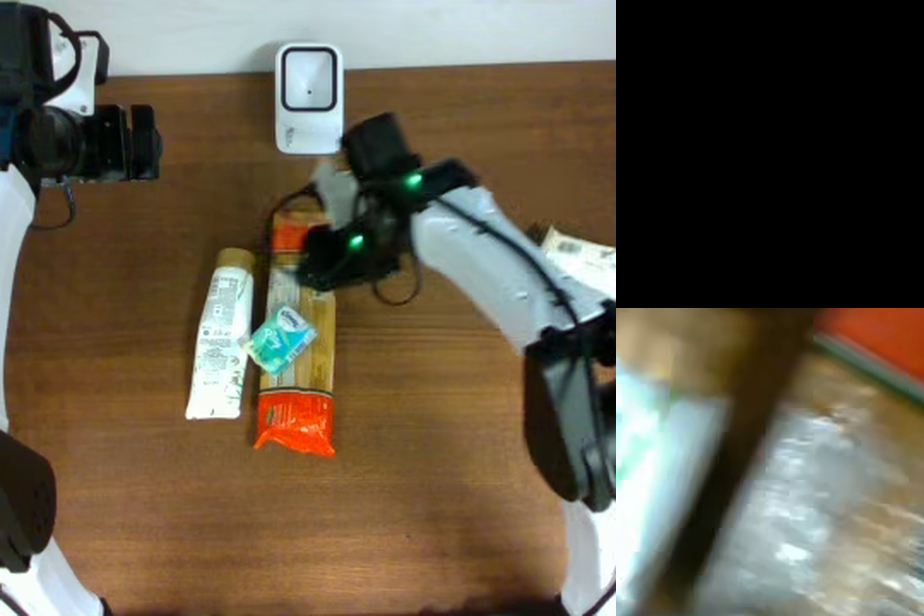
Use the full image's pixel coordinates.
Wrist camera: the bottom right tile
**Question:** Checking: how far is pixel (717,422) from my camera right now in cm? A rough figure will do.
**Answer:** about 17 centimetres

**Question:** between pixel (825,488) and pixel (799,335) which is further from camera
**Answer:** pixel (799,335)

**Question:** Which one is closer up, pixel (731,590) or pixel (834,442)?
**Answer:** pixel (834,442)

